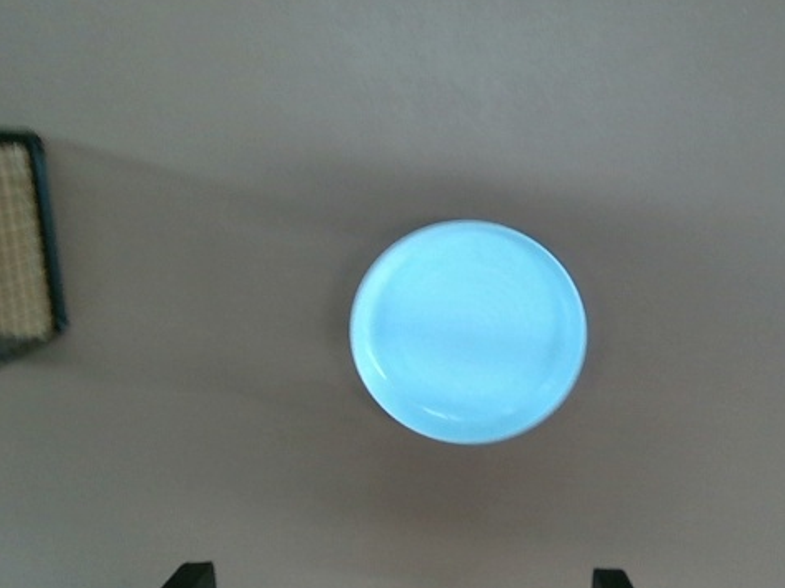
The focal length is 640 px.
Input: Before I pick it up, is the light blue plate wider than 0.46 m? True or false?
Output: False.
